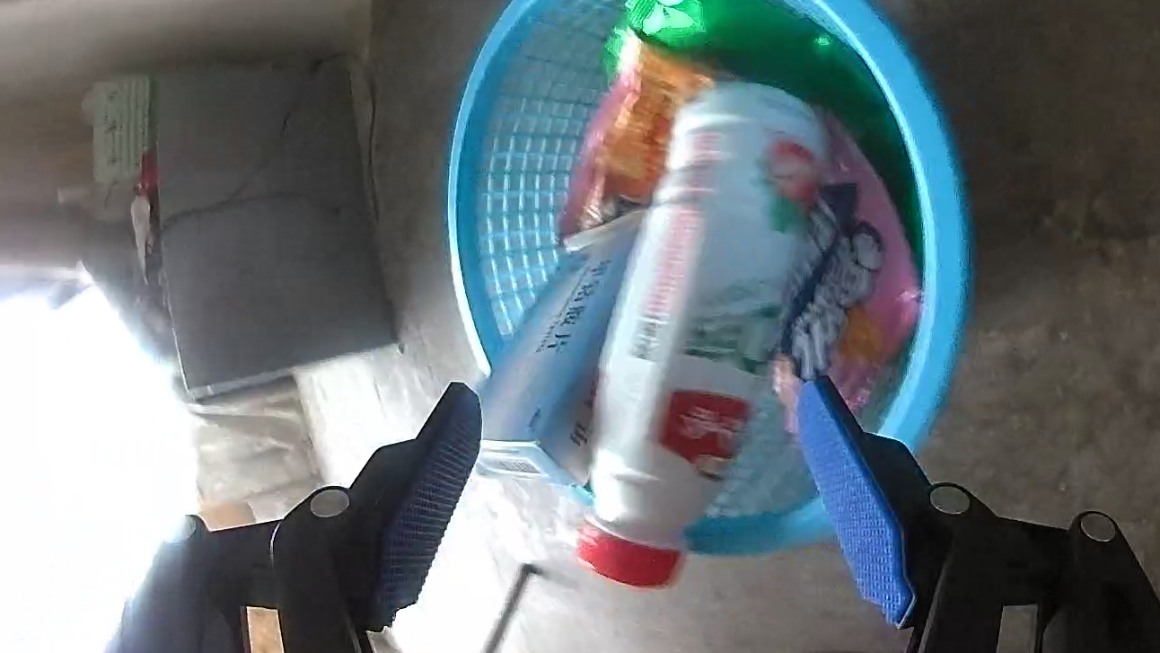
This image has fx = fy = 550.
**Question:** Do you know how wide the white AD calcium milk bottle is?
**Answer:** Probably around 59mm.

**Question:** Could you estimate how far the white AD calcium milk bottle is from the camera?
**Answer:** Around 185mm.

